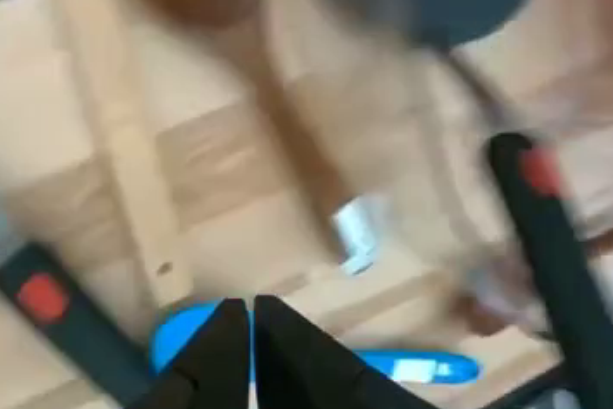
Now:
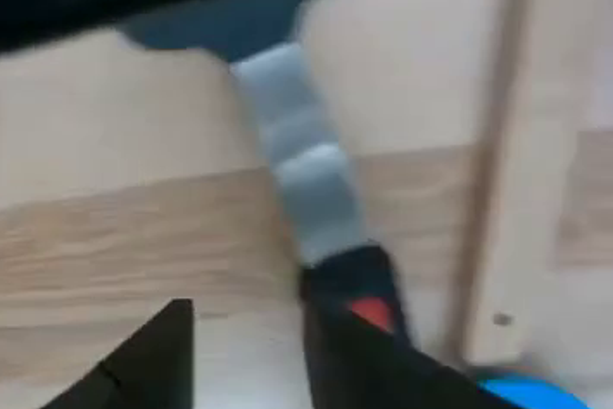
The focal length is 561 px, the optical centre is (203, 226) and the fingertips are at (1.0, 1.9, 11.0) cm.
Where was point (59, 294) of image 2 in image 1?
out of view
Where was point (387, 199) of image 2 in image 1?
[57, 208]
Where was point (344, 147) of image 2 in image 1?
out of view
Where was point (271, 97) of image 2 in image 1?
out of view
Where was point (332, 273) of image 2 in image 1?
[7, 275]
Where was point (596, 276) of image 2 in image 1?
[224, 221]
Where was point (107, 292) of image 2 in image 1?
out of view
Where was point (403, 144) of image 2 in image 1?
[50, 167]
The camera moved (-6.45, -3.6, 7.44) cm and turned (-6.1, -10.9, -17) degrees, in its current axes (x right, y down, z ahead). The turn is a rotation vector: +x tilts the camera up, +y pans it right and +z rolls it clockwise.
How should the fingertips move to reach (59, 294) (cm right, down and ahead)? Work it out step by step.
Match in image 1: out of view, so can't triangulate
Depth ~ 16.9 cm
Right of the camera = (x - centre x) * depth / focal length = (59 - 203) * 16.9 / 561 = -4.3 cm
Down from the camera = (y - centre y) * depth / focal length = (294 - 226) * 16.9 / 561 = 2.0 cm
Offset = (right, down, depth) - fingertips = (-4.3, 2.0, 16.9) - (1.0, 1.9, 11.0) = (-5.3, 0.1, 5.9) cm
Is that point where the fingertips would close? no
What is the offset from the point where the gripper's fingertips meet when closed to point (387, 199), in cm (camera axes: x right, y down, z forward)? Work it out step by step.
Match in image 1: (57, 208)
Lens distortion: small
With the camera's turn undone = (57, 208) rotated by (6.1, 10.9, 17) degrees = (184, 124)
Disparity in x = 184 - 387 = -203 px
Pixels from centre = 184 - 203 = -19 px
Depth = (focal length * move right - pixels from centre * move ahead) / disparity = (561 * (-6.45) - (-19) * 7.44) / (-203) = (-3618.45 - (-141.36)) / (-203) = -3477.09 / (-203) = 17.1 cm
Right of the camera = (x - centre x) * depth / focal length = (387 - 203) * 17.1 / 561 = 5.6 cm
Down from the camera = (y - centre y) * depth / focal length = (199 - 226) * 17.1 / 561 = -0.8 cm
Offset = (right, down, depth) - fingertips = (5.6, -0.8, 17.1) - (1.0, 1.9, 11.0) = (4.6, -2.7, 6.1) cm
Is that point where the fingertips would close? no
